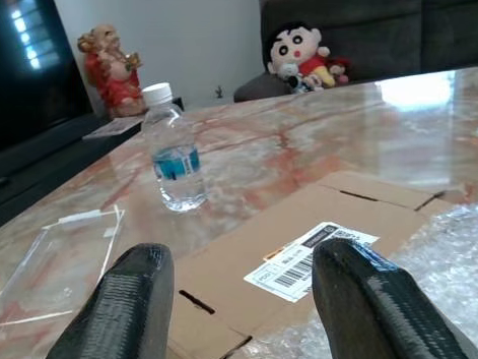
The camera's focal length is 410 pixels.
- Need the bottle's length. [centimeters]
- 13.6cm
- The bottle width, in centimeters?
- 4.8cm
- Would you say the cardboard located at x=222, y=311 or the bottle is farther from the camera?
- the bottle
